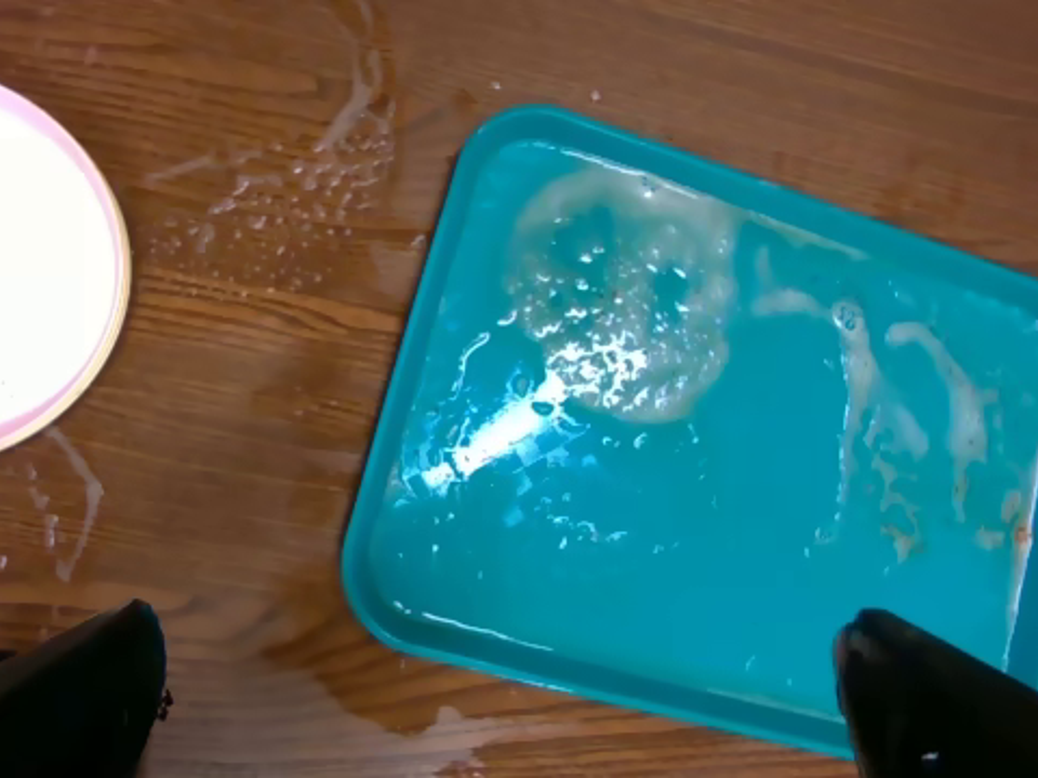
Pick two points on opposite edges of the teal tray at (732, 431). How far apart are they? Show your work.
Physical size ~ 30.7 cm
Opposite edges: (664, 715), (814, 200)
Size in pixels = sqrt((814 - 664)**2 + (715 - 200)**2) = 536 px
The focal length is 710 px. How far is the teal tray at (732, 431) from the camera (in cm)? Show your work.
Depth = focal length * physical size / size in pixels = 710 * 30.7 / 536 = 40.7 cm
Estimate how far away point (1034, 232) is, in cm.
45.6
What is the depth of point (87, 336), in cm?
34.1
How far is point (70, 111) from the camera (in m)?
0.364
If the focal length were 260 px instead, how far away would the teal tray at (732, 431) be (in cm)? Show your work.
Depth = focal length * physical size / size in pixels = 260 * 30.7 / 536 = 14.9 cm
